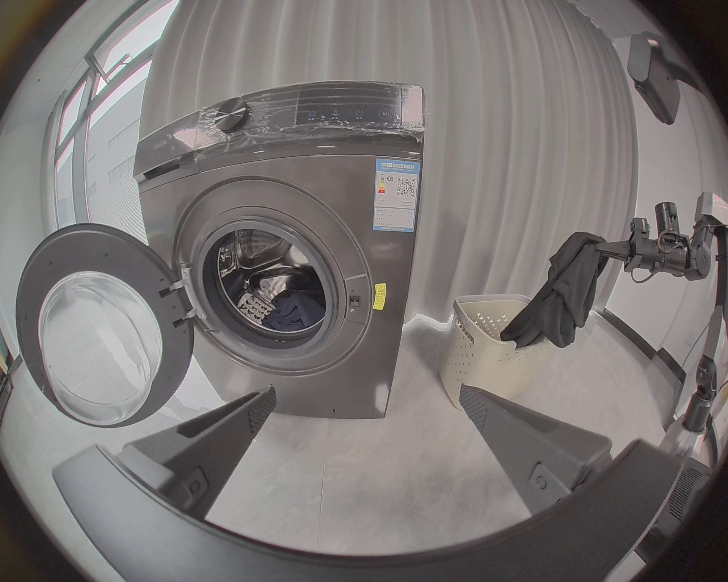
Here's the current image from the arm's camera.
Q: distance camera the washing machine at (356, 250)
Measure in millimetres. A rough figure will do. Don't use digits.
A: Three hundred twenty-seven millimetres.
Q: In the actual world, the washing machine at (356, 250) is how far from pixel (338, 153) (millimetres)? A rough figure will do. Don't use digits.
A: One hundred fifty-five millimetres.
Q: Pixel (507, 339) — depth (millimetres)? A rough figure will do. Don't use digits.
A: Four hundred fifty-five millimetres.
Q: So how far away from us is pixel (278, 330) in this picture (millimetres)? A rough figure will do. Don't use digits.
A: Five hundred four millimetres.
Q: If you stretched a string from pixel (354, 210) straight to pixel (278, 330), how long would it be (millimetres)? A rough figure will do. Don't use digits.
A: Three hundred eighty-two millimetres.
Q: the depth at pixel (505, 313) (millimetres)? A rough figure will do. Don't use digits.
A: Six hundred ninety-eight millimetres.
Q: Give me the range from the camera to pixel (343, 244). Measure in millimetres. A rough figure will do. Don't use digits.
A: Three hundred twenty-four millimetres.
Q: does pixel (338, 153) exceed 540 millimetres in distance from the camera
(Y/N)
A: N.
